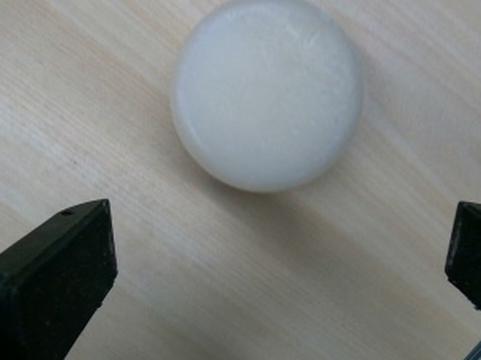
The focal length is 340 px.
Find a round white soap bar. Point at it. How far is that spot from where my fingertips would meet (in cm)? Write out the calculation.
Where the fingertips would meet: pixel (277, 215), depth ≈ 11.2 cm
Round white soap bar: pixel (268, 89), depth ≈ 10.9 cm
Ahead = object depth − fingertip depth = 10.9 − 11.2 = -0.3 cm
Right of the fingertips ≈ -0.3 cm
Down from the fingertips ≈ -4.0 cm
Straight-line distance = √(ahead² + right² + down²) = √((-0.3)² + (-0.3)² + (-4.0)²) = 4.0 cm
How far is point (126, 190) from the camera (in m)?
0.150
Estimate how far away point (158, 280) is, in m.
0.155
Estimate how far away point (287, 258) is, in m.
0.155
